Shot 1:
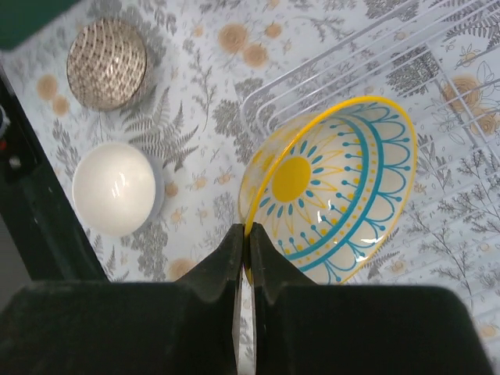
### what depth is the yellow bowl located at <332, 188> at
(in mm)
198

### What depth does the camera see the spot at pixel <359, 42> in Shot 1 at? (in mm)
376

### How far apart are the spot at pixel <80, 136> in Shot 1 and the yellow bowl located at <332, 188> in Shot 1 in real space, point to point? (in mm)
413

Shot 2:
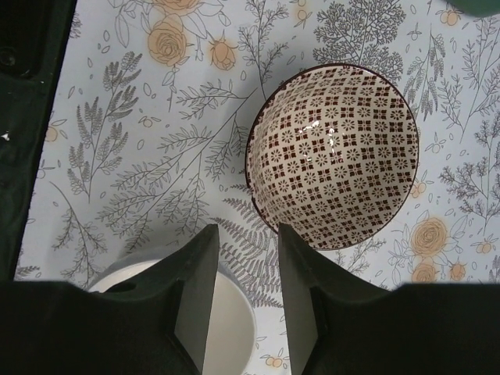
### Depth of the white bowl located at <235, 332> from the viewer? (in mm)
218

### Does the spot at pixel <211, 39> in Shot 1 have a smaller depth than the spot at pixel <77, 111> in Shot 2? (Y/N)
N

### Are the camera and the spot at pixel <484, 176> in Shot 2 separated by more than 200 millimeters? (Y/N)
Y

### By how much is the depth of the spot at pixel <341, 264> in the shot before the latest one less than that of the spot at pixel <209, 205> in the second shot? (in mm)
53

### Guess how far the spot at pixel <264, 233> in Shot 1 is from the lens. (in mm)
127

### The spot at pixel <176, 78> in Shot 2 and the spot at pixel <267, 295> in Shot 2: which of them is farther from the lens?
spot at pixel <267, 295> in Shot 2

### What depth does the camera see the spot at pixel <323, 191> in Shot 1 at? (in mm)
198

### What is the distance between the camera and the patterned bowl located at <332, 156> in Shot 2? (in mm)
241

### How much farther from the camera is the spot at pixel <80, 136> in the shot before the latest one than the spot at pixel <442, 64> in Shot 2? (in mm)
202

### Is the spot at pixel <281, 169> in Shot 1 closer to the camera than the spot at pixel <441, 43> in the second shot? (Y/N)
Y

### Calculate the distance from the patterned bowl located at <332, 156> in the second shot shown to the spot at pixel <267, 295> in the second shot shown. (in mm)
133

